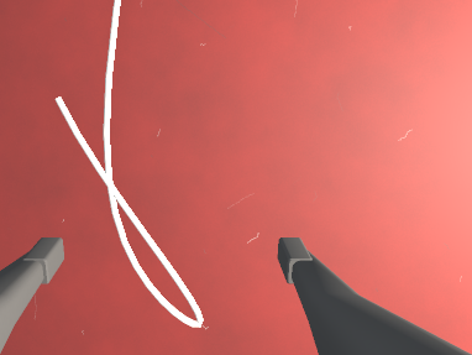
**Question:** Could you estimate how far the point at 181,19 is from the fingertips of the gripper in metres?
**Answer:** approx. 0.14 m

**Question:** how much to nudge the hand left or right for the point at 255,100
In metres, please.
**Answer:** 0.04 m to the right

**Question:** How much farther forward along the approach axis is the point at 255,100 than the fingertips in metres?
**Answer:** approx. 0.09 m

